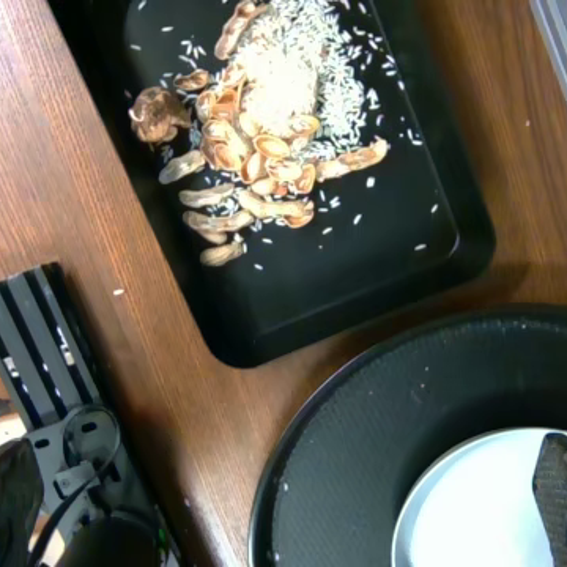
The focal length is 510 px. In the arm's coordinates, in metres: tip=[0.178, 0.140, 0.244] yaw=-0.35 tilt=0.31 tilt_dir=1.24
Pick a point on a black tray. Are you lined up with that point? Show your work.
Black tray: at (268, 309)
Going straight down, the gripper lands at: (293, 277)
Gap right in the image ≈ -0.017 m
Gap up in the image ≈ -0.022 m
Image right, in the arm's axes = (cos(yaw), sin(yaw)) = (cos(-0.35), sin(-0.35)) = (0.939, -0.343)
Image up, in the arm's axes = (-sin(yaw), cos(yaw)) = (0.343, 0.939)
Move = gap right * image right + gap up * image up = -0.017 * (0.939, -0.343) + (-0.022) * (0.343, 0.939) = (-0.024, -0.015) m
Goal = tip + move = (0.178, 0.140) + (-0.024, -0.015) = (0.154, 0.125) m
Distance to move = sqrt((-0.024)^2 + (-0.015)^2) = 0.028 m
Lined up (within 0.02 m)? 0.028 >= 0.02, so no
